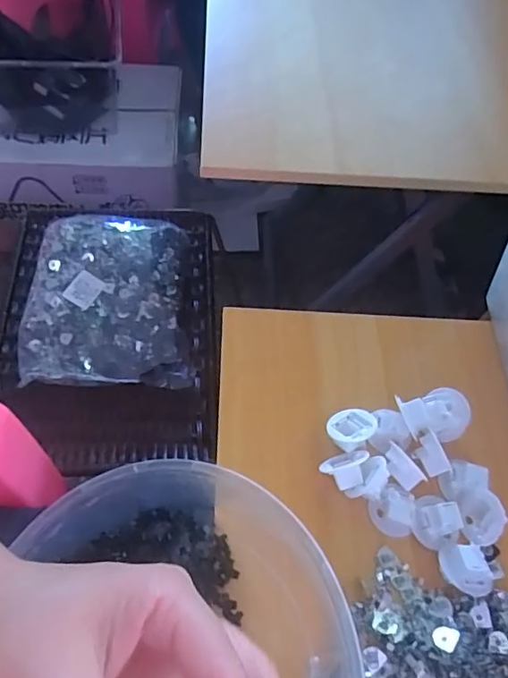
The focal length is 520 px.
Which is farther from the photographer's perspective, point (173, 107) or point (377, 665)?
point (173, 107)

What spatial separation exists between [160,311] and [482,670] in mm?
432

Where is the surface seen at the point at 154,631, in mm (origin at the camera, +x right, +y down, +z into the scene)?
(-34, 99, 176)

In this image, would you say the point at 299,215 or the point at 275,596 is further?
the point at 299,215

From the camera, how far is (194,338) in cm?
60.5

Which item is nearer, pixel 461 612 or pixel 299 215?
pixel 461 612

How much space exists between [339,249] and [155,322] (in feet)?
2.365

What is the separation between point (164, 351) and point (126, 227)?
0.156 m

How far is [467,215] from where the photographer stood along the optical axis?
3.823 feet

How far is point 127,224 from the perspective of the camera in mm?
614

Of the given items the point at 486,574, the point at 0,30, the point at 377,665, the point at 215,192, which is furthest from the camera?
the point at 215,192

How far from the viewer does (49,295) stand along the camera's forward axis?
0.558 meters

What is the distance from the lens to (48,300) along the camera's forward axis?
55.7 centimetres

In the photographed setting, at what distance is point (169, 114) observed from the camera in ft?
3.337

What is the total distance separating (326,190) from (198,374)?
703 mm

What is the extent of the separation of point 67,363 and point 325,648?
37.3 cm

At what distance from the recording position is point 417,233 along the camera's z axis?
0.775 metres

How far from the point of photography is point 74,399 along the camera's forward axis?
534 mm

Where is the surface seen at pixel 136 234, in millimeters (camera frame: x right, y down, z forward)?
(-138, -122, 609)

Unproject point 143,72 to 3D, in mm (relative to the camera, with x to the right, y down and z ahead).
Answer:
(-234, -565, 1103)

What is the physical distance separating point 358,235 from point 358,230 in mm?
12

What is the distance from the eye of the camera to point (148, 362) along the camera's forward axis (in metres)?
0.566

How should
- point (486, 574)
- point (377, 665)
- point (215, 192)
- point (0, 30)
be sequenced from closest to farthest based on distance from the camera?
point (377, 665), point (486, 574), point (0, 30), point (215, 192)
